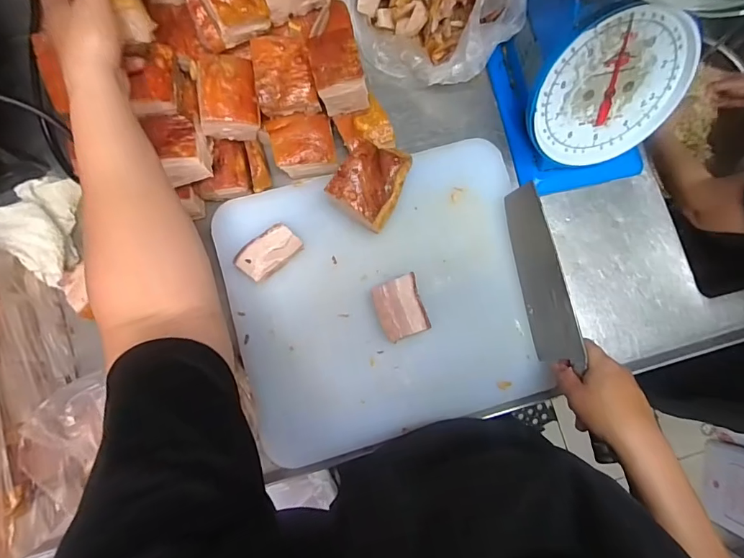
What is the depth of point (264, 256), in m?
0.554
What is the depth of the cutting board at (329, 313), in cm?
57.1
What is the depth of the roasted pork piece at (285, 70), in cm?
54.7
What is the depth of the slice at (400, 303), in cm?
56.2
